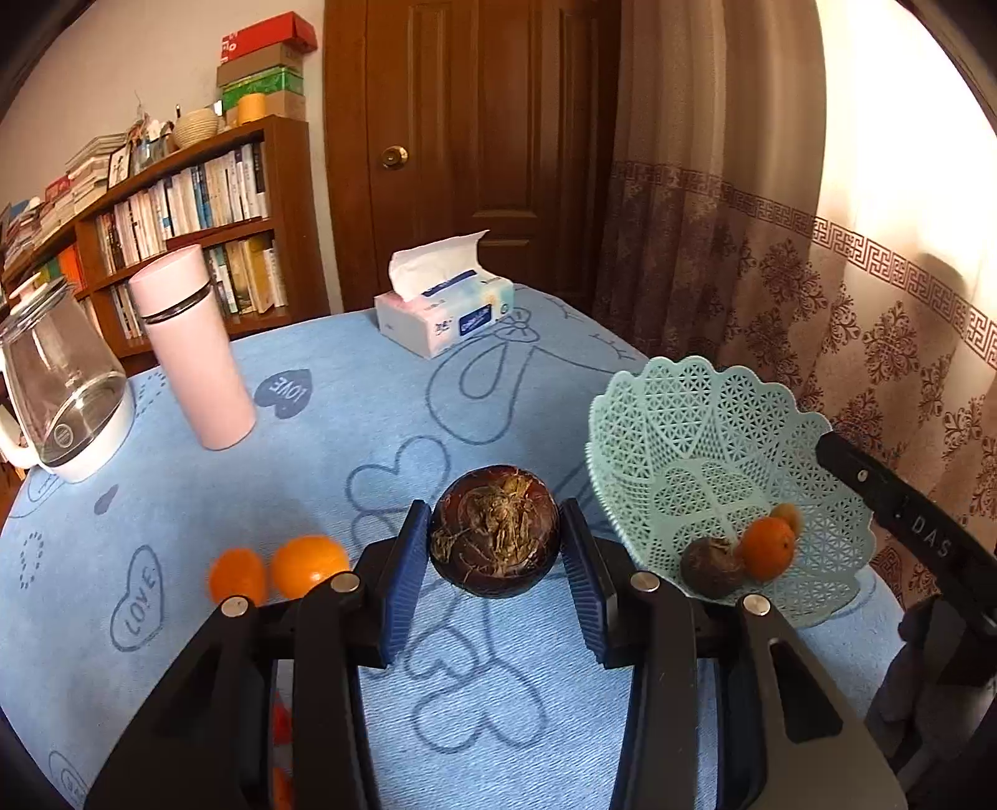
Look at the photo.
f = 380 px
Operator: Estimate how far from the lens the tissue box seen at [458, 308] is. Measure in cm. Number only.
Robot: 36.3
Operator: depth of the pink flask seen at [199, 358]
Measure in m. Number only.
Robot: 0.218
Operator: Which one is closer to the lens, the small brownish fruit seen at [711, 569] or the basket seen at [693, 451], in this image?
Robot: small brownish fruit
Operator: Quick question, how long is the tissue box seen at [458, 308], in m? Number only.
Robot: 0.149
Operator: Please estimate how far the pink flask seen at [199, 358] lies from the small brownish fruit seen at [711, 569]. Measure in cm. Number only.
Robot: 35.7
